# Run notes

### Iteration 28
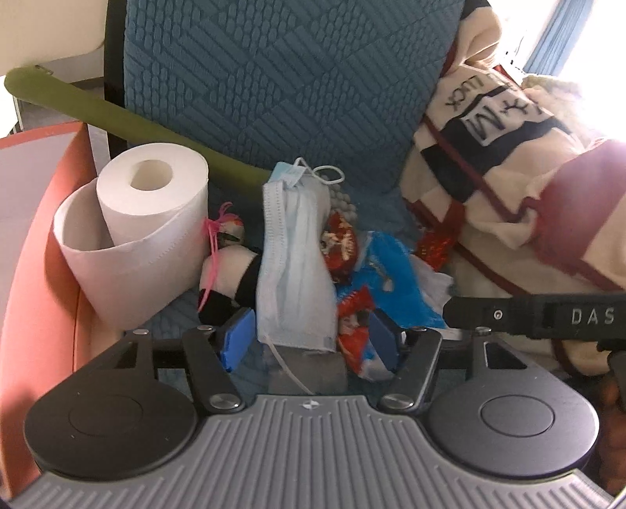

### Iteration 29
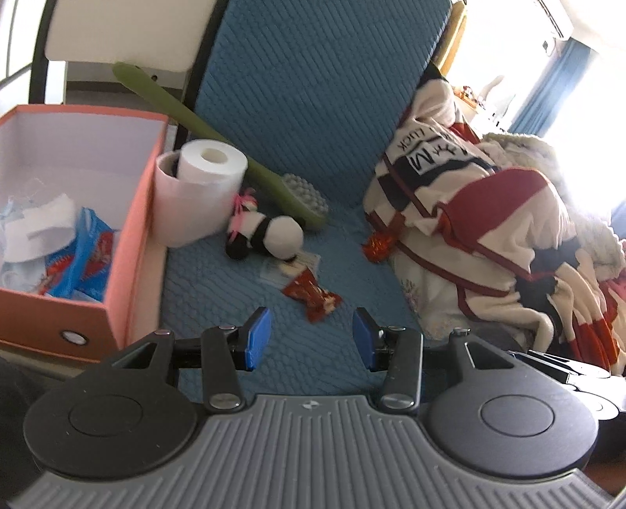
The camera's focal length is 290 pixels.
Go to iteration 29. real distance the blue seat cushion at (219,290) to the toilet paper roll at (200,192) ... 12.0 centimeters.

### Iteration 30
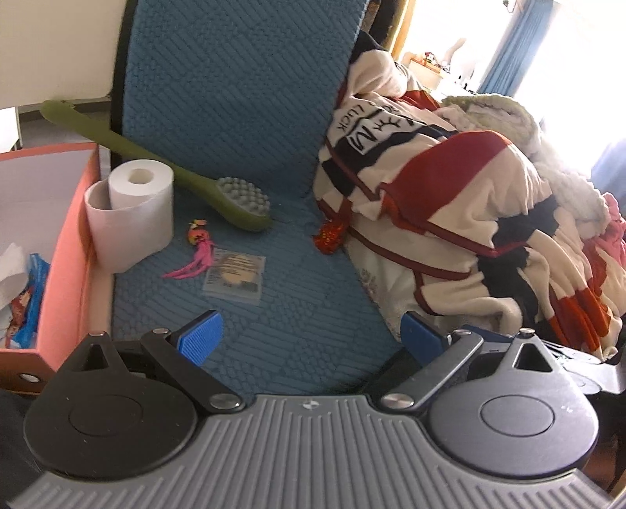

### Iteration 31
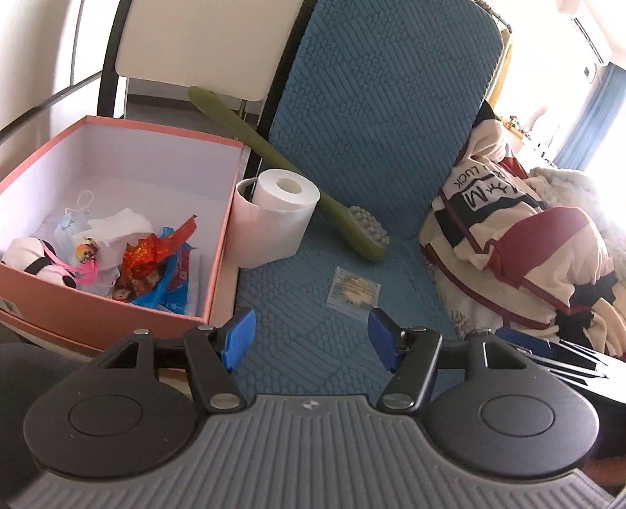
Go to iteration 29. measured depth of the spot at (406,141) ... 49.8 centimeters.
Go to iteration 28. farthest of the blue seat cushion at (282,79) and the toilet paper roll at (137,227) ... The blue seat cushion.
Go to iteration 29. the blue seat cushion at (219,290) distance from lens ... 34.6 centimeters.
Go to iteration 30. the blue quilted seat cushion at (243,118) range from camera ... 43.9 centimeters.
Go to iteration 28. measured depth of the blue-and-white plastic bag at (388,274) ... 26.7 centimeters.
